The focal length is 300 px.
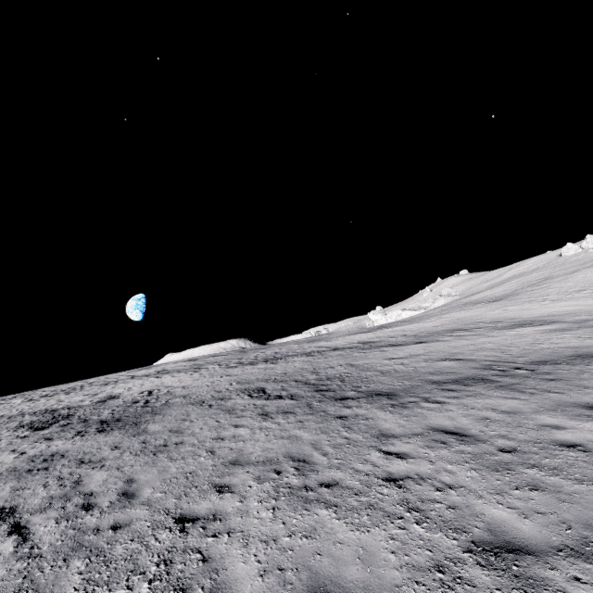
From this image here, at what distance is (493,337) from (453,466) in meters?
18.9

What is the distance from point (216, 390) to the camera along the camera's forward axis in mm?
18000

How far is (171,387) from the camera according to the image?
72.6 ft

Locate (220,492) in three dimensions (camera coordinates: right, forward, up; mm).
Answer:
(-1638, 6430, -4250)

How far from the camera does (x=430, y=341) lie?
24.6m

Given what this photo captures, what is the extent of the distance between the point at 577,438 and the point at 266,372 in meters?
17.6

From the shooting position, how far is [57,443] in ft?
38.9

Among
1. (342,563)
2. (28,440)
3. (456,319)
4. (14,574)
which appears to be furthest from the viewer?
(456,319)

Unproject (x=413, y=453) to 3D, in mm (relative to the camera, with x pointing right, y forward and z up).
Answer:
(2795, 7070, -3745)

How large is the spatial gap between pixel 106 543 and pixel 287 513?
10.7 feet

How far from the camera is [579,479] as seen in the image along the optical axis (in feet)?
17.8

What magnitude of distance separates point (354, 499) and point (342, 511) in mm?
407

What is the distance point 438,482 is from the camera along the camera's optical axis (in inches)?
230

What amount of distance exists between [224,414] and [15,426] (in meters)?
15.3

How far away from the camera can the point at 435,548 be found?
429 centimetres

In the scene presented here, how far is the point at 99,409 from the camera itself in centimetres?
1834

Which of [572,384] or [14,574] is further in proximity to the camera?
[572,384]

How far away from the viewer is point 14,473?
365 inches

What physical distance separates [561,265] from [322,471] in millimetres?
71662

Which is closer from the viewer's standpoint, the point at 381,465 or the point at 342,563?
the point at 342,563

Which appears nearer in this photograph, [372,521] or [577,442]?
[372,521]

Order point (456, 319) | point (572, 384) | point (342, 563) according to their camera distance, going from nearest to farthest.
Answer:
point (342, 563), point (572, 384), point (456, 319)

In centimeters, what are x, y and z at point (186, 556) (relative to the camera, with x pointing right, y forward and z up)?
(-174, 471, -413)
